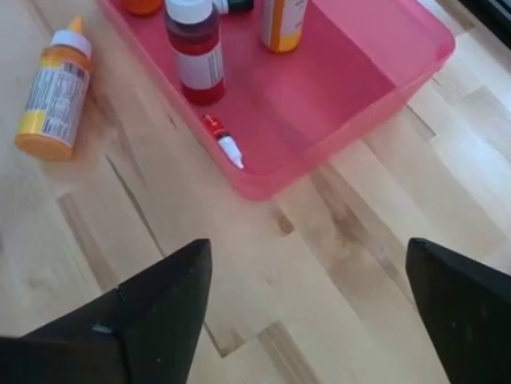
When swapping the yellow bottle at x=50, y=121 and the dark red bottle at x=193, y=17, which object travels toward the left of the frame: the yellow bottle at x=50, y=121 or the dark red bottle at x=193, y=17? The dark red bottle
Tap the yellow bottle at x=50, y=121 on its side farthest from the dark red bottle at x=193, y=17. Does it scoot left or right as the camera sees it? Right
